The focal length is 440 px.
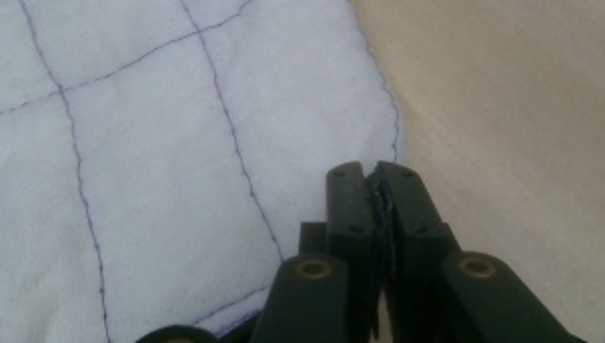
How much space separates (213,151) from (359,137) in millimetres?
42

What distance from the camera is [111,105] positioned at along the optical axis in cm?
13.9

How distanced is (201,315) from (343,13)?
0.09m

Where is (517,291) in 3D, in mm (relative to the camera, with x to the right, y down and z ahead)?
(31, 17, 61)

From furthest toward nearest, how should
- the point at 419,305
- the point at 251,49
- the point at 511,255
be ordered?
the point at 251,49 → the point at 511,255 → the point at 419,305

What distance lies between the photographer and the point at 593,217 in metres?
0.11

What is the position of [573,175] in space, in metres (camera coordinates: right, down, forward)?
(0.072, 0.001, 0.111)

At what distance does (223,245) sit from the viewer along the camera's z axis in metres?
0.11

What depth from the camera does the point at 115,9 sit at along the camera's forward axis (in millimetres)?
150

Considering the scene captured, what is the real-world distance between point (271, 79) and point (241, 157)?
0.02 metres

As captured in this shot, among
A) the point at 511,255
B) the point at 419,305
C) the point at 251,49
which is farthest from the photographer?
the point at 251,49

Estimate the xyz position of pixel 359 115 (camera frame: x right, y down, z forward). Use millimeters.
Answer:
(15, -14, 110)

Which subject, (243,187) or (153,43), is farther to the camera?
(153,43)

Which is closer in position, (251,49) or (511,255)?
(511,255)

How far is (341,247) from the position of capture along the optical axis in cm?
7.6

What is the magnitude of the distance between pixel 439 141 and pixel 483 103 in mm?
17

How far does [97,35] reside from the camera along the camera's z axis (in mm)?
150

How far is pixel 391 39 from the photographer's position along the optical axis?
0.13 meters

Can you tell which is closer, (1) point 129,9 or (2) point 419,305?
(2) point 419,305

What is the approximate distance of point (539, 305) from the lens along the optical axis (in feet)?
0.19

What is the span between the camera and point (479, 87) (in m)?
0.12

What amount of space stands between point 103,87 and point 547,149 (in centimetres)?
13.5
